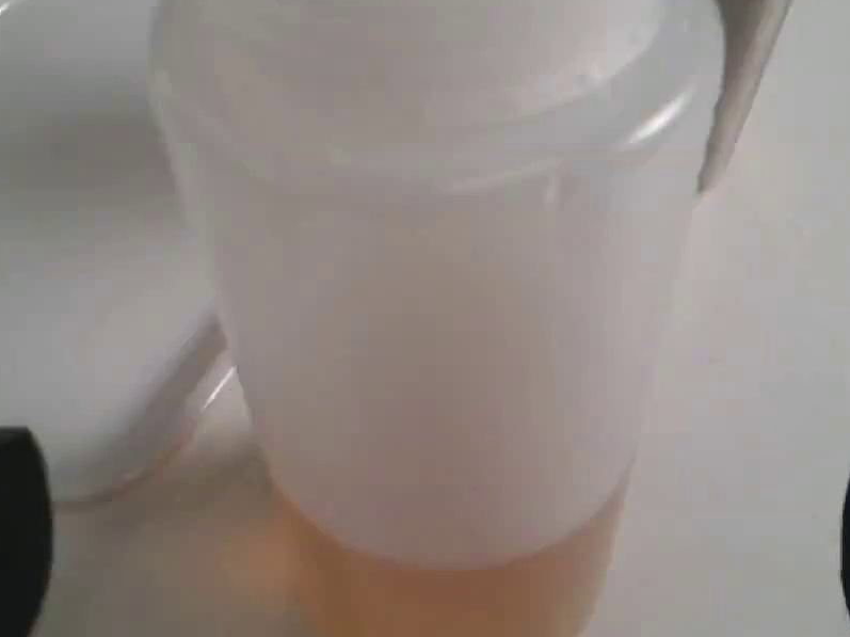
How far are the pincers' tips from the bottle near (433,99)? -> Distance is 5.2 cm.
